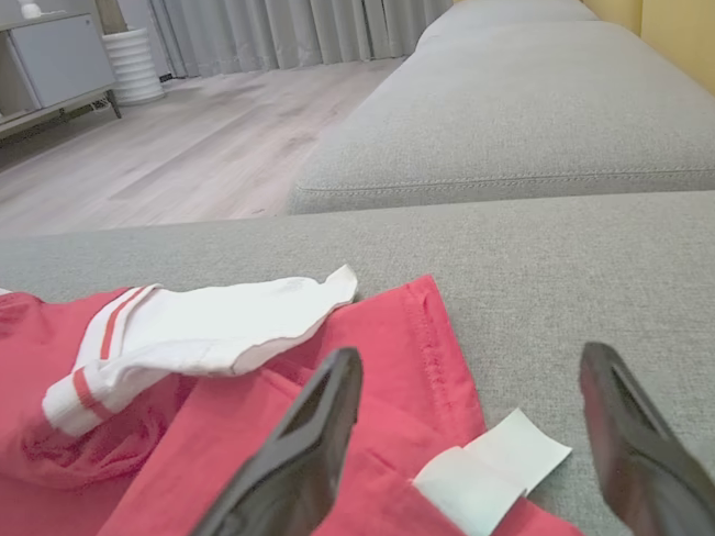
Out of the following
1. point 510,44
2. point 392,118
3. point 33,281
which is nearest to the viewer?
point 33,281

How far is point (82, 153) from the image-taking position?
248.0cm

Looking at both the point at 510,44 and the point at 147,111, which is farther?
the point at 147,111

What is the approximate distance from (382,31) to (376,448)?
3651 millimetres

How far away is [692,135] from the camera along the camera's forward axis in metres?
0.53

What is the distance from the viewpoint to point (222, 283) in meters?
0.33

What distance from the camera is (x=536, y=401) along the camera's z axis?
0.642 ft

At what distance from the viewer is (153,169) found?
2.08 m

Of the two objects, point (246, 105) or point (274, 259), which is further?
point (246, 105)

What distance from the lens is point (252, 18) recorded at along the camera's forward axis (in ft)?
12.01

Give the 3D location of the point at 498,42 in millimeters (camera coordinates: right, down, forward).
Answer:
(278, -447, 1076)

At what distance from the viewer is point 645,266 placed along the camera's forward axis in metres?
0.26

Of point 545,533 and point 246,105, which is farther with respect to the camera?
point 246,105

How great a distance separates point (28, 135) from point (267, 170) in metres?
1.74

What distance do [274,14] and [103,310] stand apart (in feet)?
12.16

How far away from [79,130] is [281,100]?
37.91 inches

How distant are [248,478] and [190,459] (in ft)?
0.35

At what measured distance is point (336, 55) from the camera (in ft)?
11.89

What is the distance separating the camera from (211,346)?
0.19 m

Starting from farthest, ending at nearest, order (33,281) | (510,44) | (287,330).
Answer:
(510,44), (33,281), (287,330)

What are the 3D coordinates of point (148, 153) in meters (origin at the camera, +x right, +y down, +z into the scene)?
(-0.777, -0.430, 2.287)

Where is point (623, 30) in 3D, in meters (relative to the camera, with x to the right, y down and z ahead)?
(0.594, -0.540, 1.173)

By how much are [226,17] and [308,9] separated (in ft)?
1.73
